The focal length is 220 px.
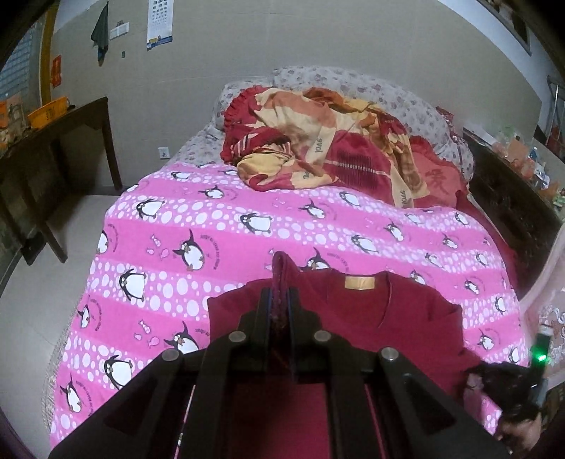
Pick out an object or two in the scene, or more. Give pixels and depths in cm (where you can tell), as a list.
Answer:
- pink penguin-print sheet (219,225): 32.1 cm
- dark wooden table (53,149)
- tan neck label (358,282): 29.7 cm
- dark cabinet (508,197)

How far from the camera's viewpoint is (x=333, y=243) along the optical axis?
34.6cm

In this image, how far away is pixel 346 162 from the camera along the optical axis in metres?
0.680

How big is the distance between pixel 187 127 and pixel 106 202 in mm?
914

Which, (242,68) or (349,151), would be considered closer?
(349,151)

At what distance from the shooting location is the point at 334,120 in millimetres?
647

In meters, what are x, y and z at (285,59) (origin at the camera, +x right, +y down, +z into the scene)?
(0.028, -0.918, 0.848)

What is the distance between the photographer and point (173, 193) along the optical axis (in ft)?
1.221

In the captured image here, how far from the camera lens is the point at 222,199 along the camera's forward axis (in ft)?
1.211

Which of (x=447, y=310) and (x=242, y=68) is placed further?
(x=242, y=68)

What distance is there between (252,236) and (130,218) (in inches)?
8.52

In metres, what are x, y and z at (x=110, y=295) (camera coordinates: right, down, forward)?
(-0.270, 0.094, 0.261)

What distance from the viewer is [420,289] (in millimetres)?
298

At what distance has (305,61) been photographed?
2.784ft

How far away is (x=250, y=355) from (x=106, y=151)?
1836 millimetres

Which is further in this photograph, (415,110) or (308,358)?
(415,110)

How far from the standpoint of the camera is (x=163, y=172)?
1.416 feet

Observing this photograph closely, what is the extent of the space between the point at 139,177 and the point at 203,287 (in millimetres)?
1539
